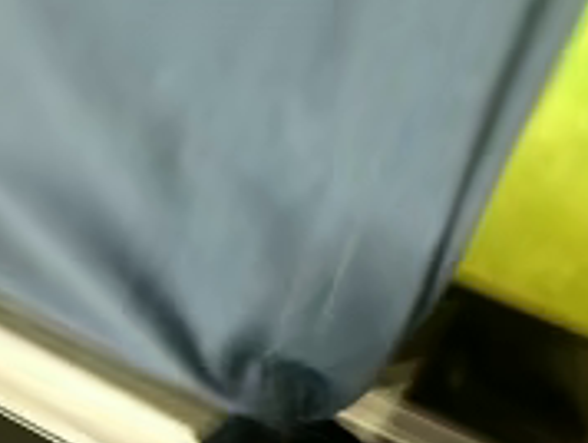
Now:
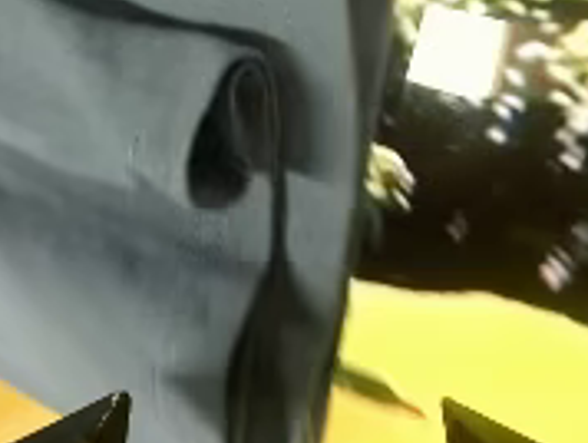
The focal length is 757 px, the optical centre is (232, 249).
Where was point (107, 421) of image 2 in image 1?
on the gripper
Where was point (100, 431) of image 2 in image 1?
on the gripper
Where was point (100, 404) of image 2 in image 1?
on the gripper
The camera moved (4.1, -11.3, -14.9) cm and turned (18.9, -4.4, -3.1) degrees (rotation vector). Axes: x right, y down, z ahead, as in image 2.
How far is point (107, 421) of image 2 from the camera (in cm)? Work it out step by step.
In image 1: it moves with the camera, so can't triangulate
Depth by eye ≈ 17.4 cm
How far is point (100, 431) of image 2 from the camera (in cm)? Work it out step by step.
In image 1: it moves with the camera, so can't triangulate
Depth by eye ≈ 17.0 cm
